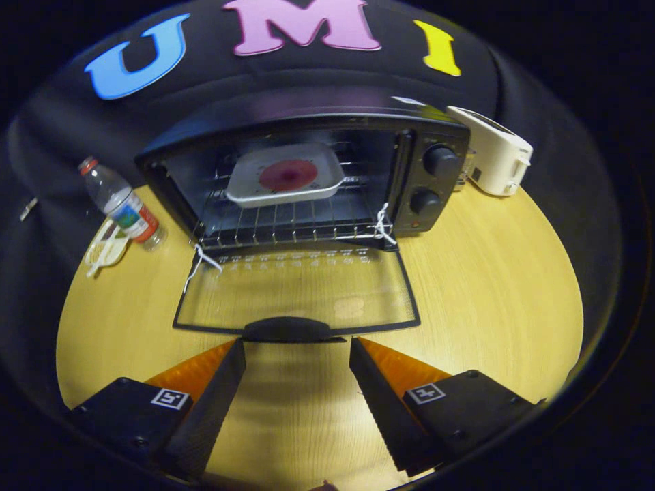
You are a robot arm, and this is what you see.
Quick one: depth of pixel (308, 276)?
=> About 23.7 centimetres.
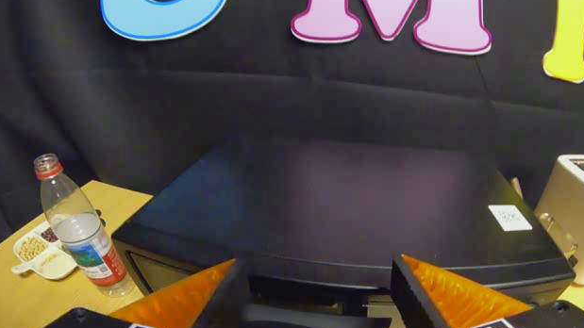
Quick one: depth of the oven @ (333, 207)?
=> About 23.8 centimetres.
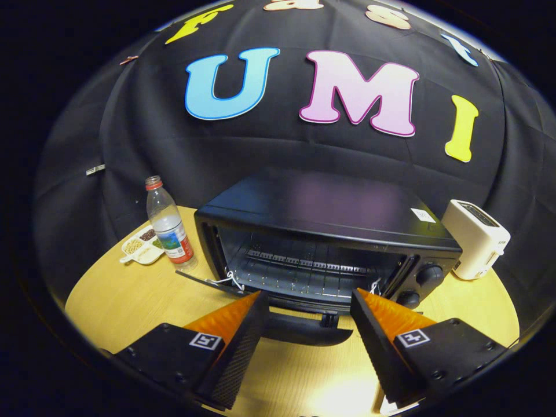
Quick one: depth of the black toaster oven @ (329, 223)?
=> About 20.2 centimetres.
